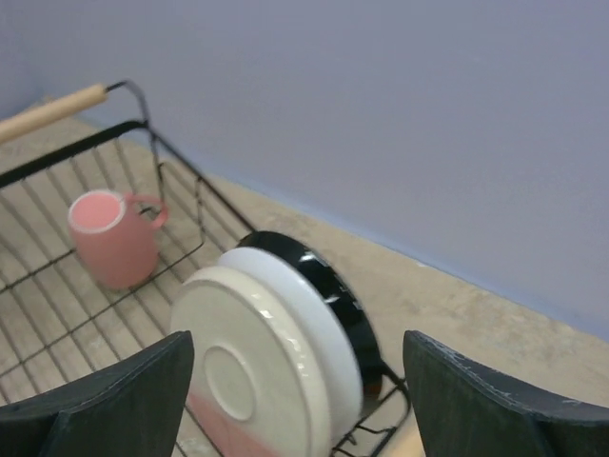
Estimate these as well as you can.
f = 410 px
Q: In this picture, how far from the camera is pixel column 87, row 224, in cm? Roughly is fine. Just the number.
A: 42
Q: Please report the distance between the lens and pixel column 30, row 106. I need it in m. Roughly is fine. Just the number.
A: 0.72
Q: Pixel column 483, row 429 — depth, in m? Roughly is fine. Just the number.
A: 0.08
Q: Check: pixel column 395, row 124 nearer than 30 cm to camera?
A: No.
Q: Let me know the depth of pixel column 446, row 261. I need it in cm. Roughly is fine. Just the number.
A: 57
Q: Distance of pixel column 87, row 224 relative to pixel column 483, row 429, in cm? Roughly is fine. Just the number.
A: 43
